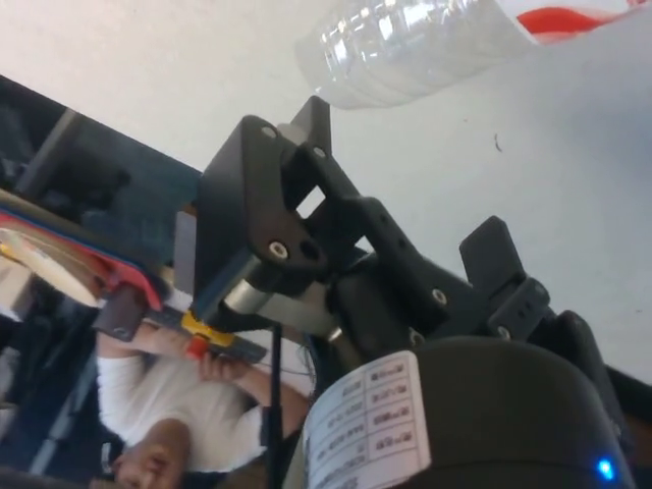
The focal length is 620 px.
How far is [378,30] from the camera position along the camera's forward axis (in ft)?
0.827

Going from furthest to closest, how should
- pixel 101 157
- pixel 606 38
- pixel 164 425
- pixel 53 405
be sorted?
pixel 53 405 > pixel 101 157 > pixel 164 425 > pixel 606 38

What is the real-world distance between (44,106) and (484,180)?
1344 millimetres

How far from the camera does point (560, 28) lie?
21.4 cm

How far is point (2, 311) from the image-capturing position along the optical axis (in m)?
1.286

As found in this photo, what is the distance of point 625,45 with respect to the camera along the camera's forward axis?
0.283 m

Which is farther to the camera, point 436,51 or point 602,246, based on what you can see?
point 602,246

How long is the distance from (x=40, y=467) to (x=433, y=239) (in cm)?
437.0

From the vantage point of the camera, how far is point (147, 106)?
493 millimetres

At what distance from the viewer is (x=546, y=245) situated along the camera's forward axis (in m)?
0.453

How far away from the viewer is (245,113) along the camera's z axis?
17.66 inches

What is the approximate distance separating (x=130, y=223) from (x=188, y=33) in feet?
9.657

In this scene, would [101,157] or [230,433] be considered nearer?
[230,433]

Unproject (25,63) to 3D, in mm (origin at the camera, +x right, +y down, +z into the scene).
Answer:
(-243, -155, 504)

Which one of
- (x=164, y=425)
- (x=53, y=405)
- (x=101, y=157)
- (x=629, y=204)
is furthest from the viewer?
(x=53, y=405)

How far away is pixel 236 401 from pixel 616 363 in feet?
4.451

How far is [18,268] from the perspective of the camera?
4.185ft

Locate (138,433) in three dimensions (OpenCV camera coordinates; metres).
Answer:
(-0.523, 0.491, 1.722)

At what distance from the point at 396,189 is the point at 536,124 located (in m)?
0.134

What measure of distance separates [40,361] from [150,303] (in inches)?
128.42

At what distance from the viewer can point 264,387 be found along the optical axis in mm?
1557

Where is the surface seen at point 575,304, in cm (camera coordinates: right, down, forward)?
(20.5, 4.0, 51.8)

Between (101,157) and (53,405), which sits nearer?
(101,157)
